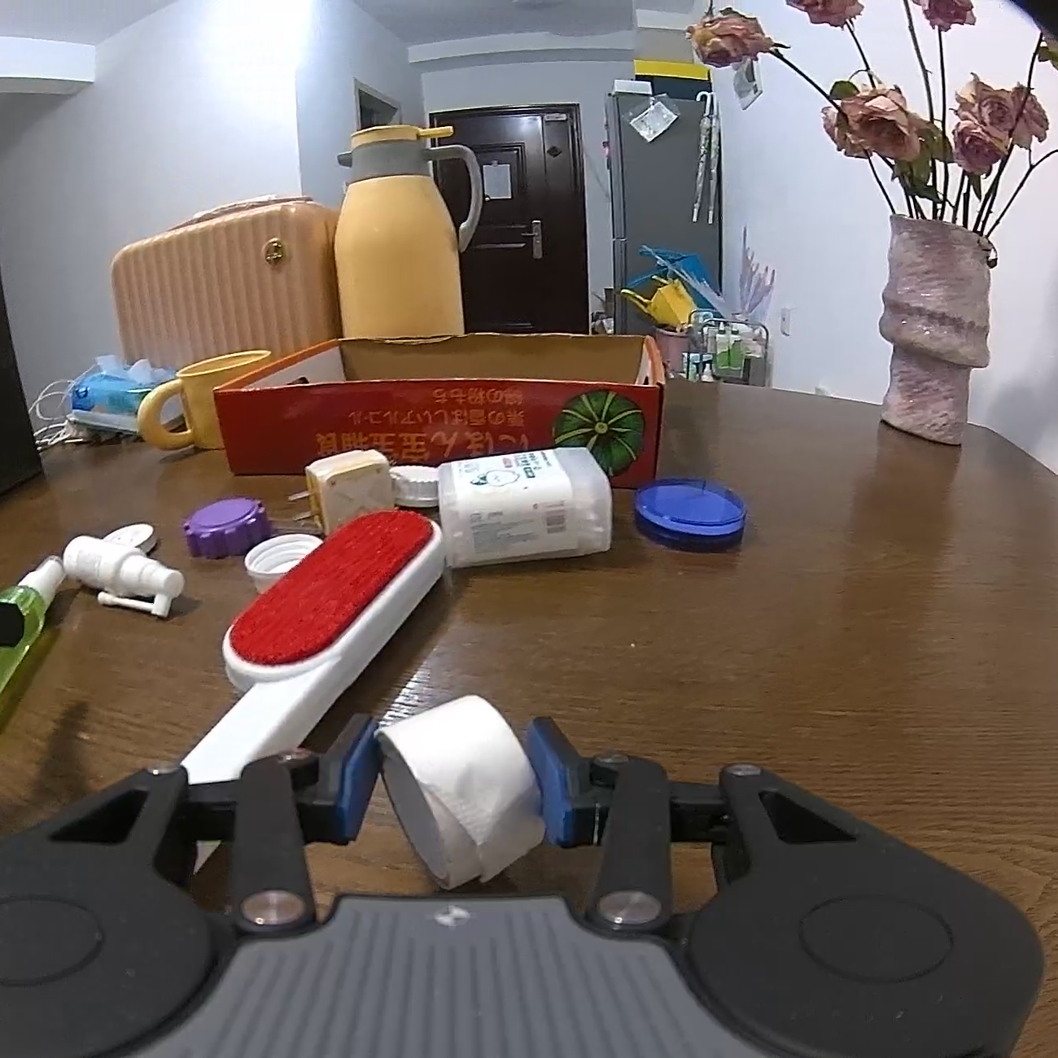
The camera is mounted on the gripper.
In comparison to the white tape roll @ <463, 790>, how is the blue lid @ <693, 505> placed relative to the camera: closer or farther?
Farther
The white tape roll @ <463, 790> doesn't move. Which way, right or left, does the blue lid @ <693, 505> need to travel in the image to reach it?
Left
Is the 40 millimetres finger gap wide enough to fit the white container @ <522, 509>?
Nope
